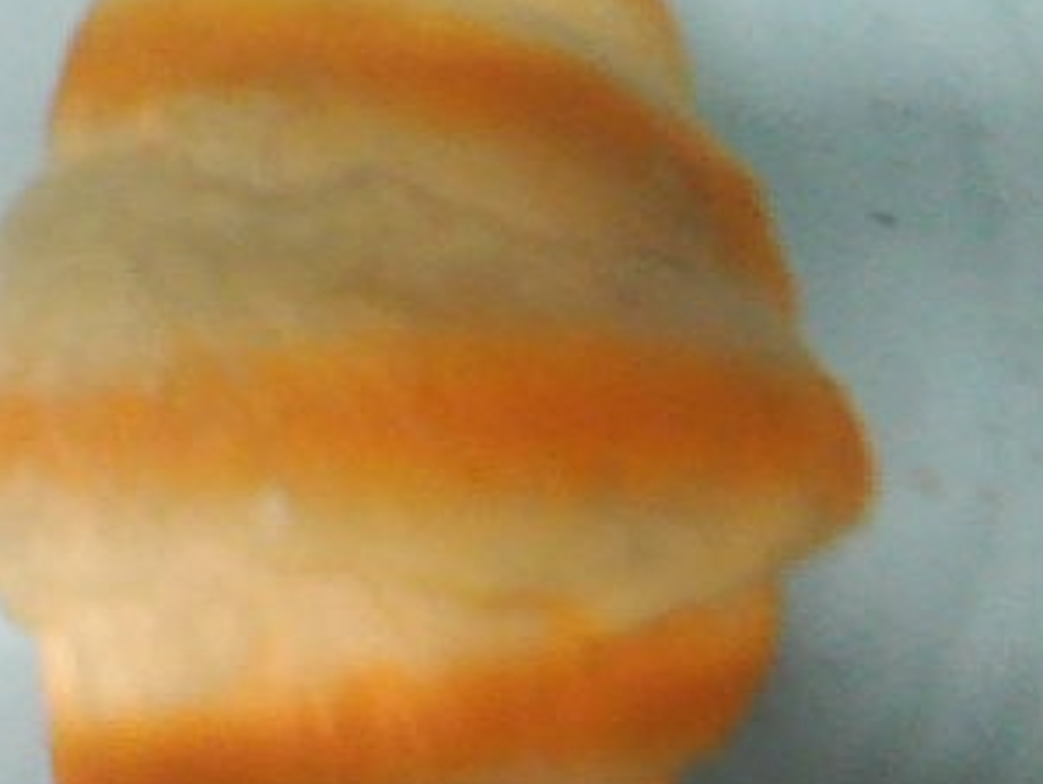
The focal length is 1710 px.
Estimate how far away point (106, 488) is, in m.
0.131
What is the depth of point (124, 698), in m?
0.133
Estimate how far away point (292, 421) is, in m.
0.127
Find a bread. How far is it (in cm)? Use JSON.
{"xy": [390, 477], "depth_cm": 12.7}
